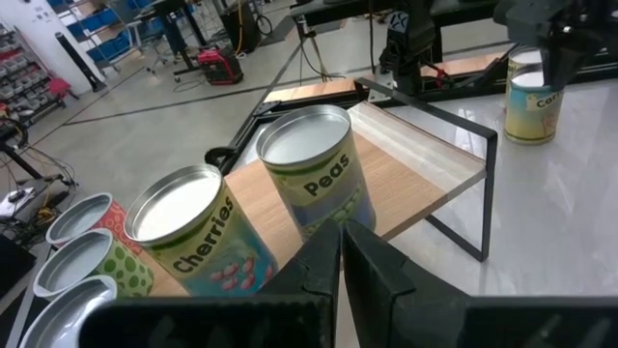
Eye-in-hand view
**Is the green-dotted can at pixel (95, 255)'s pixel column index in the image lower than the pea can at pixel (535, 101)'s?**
yes

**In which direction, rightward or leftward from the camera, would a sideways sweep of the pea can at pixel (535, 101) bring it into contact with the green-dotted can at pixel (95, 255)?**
leftward

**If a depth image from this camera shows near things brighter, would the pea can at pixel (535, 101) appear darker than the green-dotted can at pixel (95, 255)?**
yes

